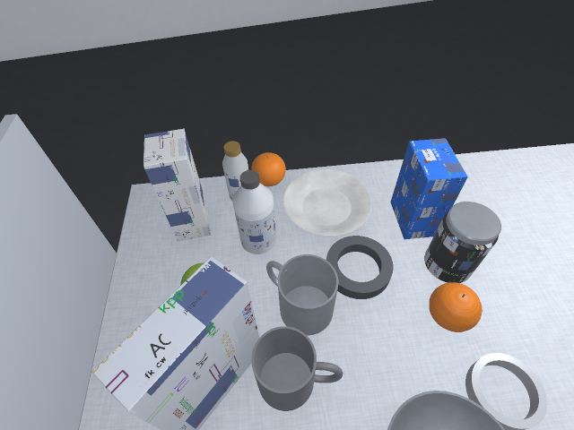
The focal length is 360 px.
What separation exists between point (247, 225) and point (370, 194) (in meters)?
0.292

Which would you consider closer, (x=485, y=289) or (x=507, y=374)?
(x=507, y=374)

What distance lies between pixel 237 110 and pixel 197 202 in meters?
1.971

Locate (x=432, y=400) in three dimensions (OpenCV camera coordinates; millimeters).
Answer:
(193, 247, 480)

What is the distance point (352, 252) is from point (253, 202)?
0.220m

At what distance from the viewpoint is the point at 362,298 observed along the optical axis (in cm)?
61.0

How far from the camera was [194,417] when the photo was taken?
0.458 metres

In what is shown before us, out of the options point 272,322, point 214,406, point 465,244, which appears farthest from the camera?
point 272,322

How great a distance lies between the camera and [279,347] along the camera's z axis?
0.531 meters

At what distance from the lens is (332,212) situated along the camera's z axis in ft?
2.381

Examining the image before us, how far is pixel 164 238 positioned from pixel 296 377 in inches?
14.09

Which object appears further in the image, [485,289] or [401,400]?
[485,289]

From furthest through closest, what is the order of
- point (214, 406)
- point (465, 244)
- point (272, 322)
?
point (272, 322) → point (465, 244) → point (214, 406)

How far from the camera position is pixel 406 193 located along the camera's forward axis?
0.651 meters

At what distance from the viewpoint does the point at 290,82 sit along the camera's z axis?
2662 mm

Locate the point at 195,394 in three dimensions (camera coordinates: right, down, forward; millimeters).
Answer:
(-107, 211, 425)

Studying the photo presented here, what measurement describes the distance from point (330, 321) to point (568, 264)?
44.2 cm

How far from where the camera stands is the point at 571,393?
1.688ft

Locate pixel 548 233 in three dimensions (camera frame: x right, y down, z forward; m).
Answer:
(0.497, 0.035, 0.688)

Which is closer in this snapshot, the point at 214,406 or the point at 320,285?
the point at 214,406

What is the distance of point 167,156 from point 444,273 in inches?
19.18

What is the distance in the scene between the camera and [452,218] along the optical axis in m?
0.551

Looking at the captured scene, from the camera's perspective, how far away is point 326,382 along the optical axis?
0.504m
